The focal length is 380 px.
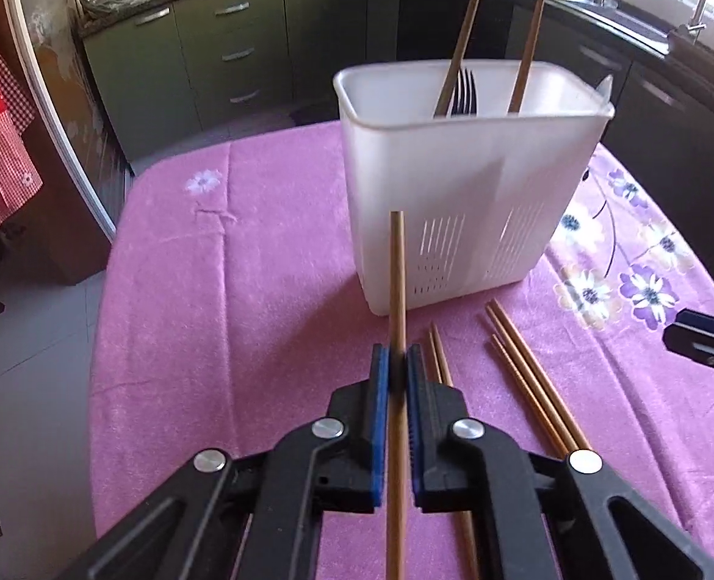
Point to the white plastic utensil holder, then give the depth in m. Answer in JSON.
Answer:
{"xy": [459, 182], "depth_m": 0.168}

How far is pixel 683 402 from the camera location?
0.671 ft

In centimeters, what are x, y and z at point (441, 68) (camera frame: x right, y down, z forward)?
(4.3, -11.9, 17.2)

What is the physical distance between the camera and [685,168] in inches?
22.05

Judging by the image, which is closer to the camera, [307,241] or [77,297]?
[307,241]

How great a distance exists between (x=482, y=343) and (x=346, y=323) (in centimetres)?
9.7

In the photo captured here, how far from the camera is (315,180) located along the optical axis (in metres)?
0.36

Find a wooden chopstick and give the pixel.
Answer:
[396, 285]

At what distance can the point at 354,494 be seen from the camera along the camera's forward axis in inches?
2.72

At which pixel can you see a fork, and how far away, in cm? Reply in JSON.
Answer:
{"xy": [465, 93], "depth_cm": 17.8}

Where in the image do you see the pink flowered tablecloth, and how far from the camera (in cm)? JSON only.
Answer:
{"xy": [252, 255], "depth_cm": 30.7}

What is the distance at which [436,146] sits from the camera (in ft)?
0.48

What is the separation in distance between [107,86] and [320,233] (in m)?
1.54

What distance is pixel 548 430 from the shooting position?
8.25 inches

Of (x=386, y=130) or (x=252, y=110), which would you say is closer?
(x=386, y=130)

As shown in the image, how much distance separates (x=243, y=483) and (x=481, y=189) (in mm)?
165

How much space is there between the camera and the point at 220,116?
1553mm

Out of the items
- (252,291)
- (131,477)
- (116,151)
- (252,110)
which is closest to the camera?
(131,477)

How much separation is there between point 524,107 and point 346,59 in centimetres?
174.7

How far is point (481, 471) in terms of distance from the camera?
0.07m

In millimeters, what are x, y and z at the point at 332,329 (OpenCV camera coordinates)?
(-17, 28, 265)
